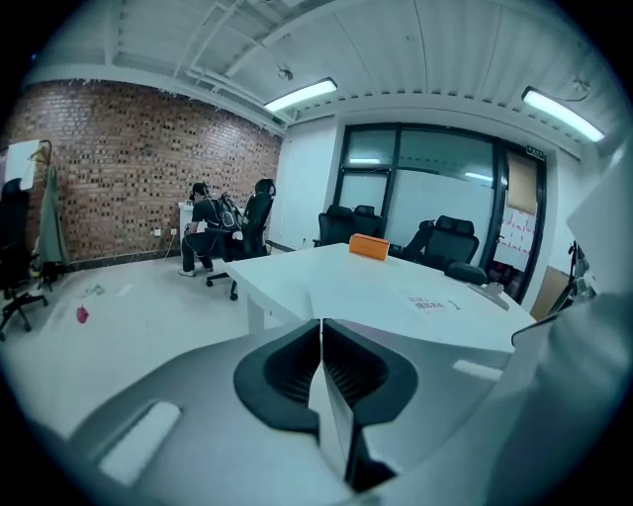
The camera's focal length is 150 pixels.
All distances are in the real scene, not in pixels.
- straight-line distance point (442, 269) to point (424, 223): 2.8 ft
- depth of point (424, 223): 5.8 ft
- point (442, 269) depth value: 3.7 ft
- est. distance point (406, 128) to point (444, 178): 3.3 ft
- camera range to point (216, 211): 4.3 ft
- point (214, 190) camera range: 6.8 ft
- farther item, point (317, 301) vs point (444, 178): point (444, 178)
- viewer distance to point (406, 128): 5.9 ft
